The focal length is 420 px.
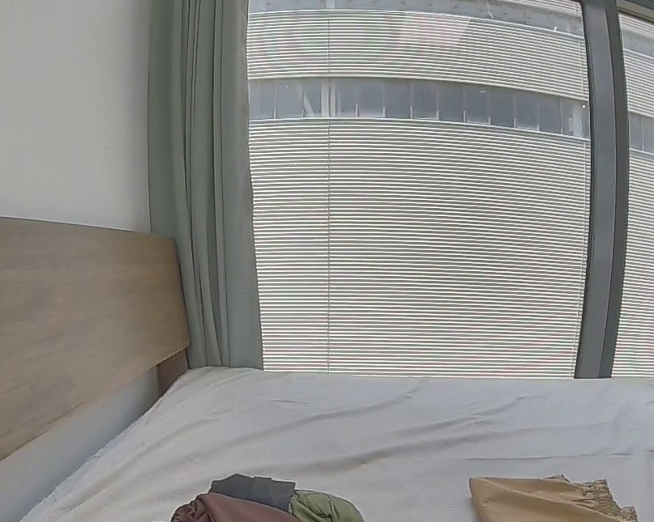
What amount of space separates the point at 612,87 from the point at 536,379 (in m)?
1.203

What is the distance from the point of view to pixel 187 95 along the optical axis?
142.0cm

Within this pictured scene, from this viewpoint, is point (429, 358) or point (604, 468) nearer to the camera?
point (604, 468)

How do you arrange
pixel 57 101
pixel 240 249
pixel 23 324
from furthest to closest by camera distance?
pixel 240 249
pixel 57 101
pixel 23 324

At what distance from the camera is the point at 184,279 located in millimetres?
1442

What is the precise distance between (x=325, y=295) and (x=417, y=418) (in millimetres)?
675

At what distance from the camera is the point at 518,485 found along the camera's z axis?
0.596 m

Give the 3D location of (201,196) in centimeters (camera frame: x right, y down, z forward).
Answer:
(-41.7, -22.8, 141.4)

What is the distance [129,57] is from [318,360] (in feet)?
4.069

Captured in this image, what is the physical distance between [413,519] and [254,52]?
5.467 ft

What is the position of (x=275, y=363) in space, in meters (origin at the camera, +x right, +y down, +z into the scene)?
(-0.193, 0.382, 1.545)

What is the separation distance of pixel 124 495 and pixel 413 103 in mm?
1569

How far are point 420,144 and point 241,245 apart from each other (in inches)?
29.93

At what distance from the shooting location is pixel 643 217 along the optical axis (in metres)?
1.500

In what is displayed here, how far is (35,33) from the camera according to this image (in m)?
0.780

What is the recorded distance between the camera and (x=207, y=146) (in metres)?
1.415

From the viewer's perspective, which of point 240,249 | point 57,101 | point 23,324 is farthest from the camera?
point 240,249

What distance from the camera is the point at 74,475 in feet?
2.080

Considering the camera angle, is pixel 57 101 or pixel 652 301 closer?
pixel 57 101

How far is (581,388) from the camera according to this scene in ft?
4.260

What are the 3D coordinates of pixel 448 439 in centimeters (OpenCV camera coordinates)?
(27.6, 38.4, 85.3)

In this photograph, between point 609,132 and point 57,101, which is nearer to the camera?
point 57,101

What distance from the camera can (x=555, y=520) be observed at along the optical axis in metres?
0.478
